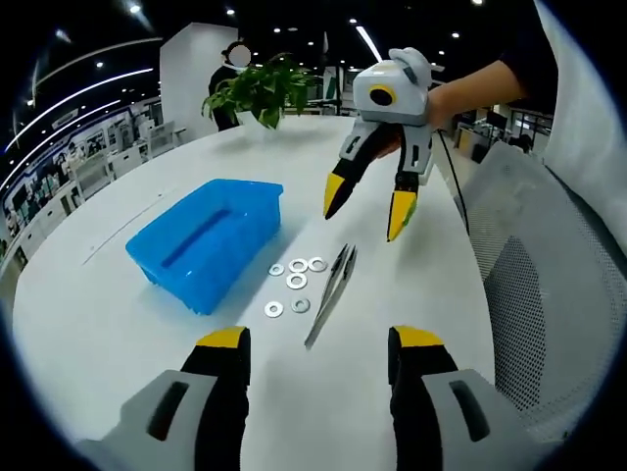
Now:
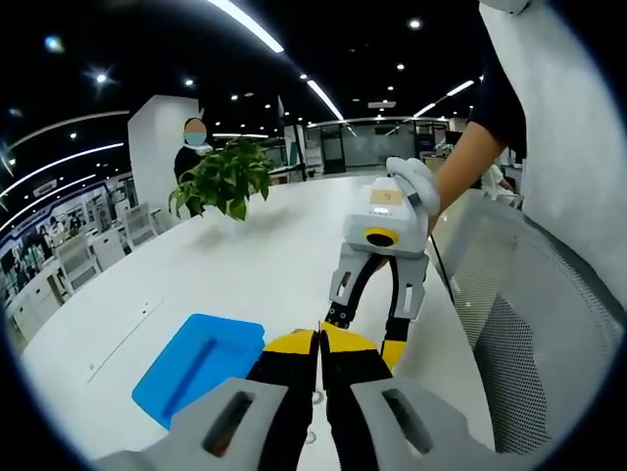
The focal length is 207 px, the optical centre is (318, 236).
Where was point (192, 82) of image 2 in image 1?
[233, 12]
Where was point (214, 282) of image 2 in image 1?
[236, 172]
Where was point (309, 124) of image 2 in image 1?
[350, 68]
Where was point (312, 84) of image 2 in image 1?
[360, 30]
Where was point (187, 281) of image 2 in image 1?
[209, 171]
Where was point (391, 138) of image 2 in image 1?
hidden
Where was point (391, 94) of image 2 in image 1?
[441, 58]
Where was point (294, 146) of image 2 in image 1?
[333, 82]
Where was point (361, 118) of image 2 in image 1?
hidden
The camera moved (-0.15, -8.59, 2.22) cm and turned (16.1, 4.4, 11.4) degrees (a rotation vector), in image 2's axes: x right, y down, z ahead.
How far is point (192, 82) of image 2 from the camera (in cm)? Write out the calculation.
Match in image 1: (233, 12)
Lens distortion: too large to triangulate
Estimated depth ≈ 229.3 cm
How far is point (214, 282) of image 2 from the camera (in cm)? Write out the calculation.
Match in image 1: (236, 172)
Lens distortion: too large to triangulate
Estimated depth ≈ 42.3 cm
